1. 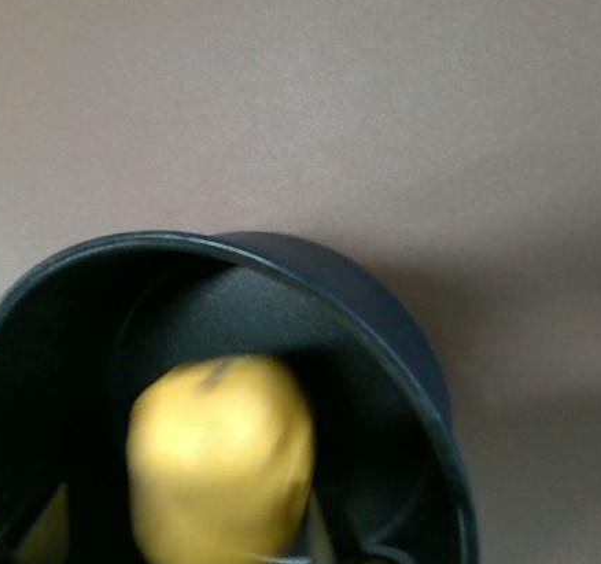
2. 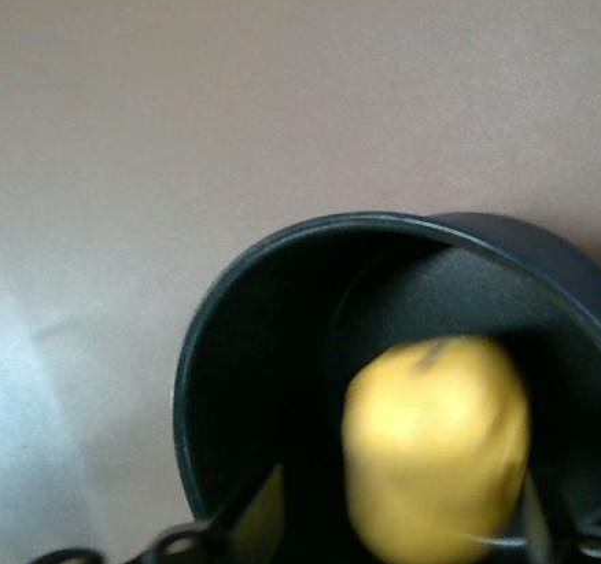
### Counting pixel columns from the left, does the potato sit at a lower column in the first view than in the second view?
yes

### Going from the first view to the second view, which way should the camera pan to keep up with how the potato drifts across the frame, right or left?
right

